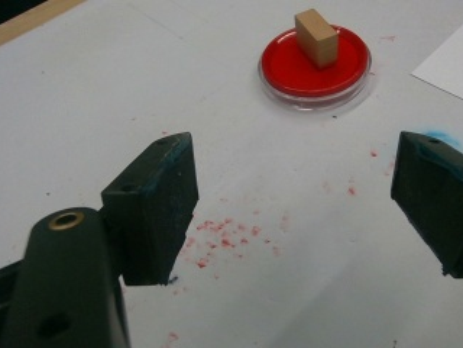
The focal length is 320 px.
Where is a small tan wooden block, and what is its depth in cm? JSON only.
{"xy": [316, 34], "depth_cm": 20.0}
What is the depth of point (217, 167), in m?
0.201
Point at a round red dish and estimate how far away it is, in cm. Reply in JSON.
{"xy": [291, 73], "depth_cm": 21.9}
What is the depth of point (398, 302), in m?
0.147
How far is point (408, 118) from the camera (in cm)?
20.3
